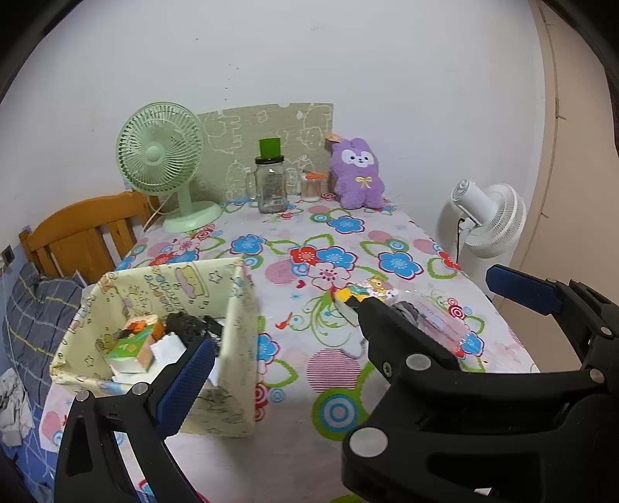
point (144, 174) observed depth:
38.7 cm
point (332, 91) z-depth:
53.6 cm
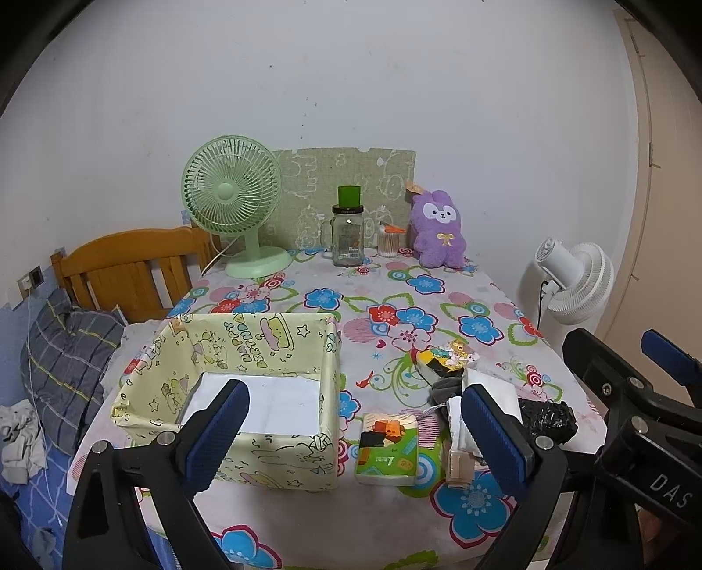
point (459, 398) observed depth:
24.3 cm
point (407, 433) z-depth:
23.7 cm
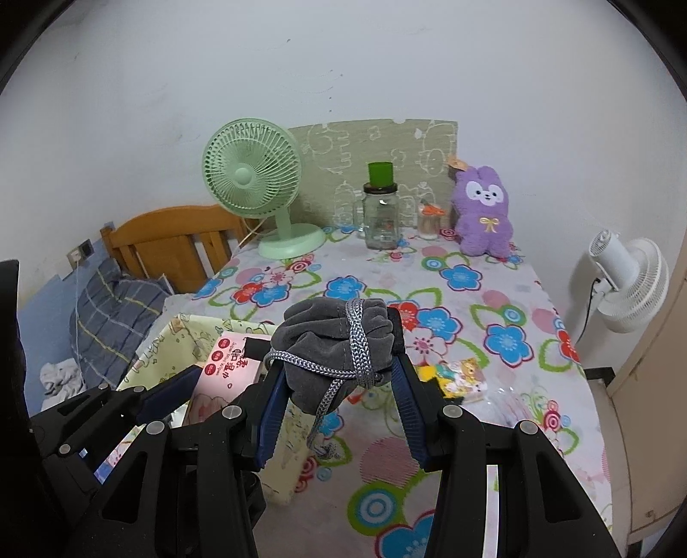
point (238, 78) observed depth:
49.5 cm
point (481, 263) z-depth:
49.4 cm
